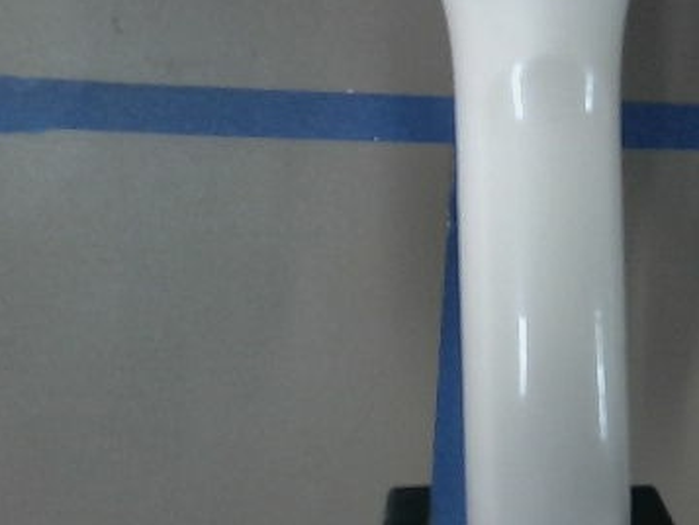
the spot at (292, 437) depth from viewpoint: 20.8 cm
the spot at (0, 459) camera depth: 21.1 cm
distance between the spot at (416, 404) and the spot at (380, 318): 2.3 cm
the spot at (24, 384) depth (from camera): 20.3 cm
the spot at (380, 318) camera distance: 19.6 cm
